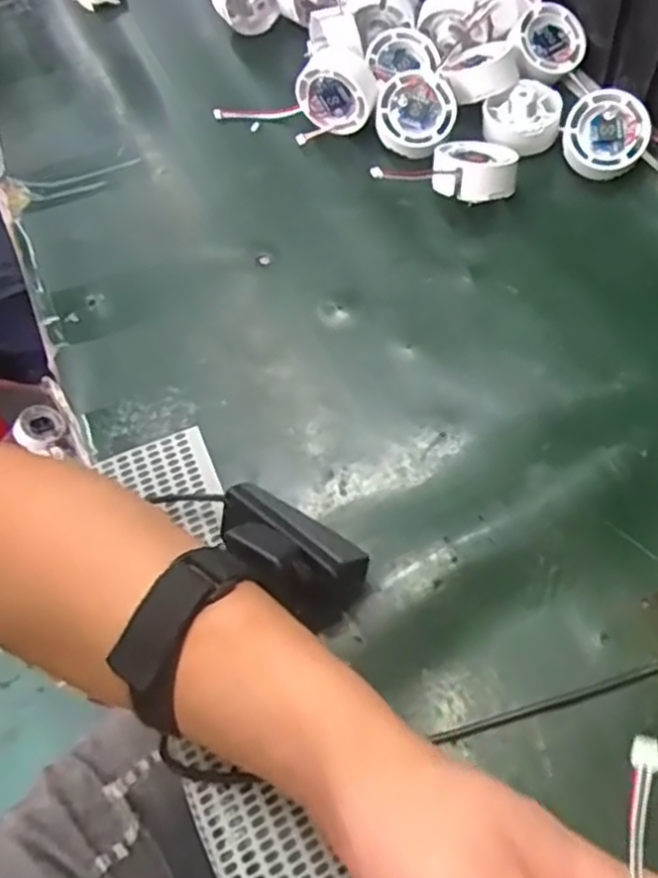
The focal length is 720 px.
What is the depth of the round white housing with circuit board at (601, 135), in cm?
48.9
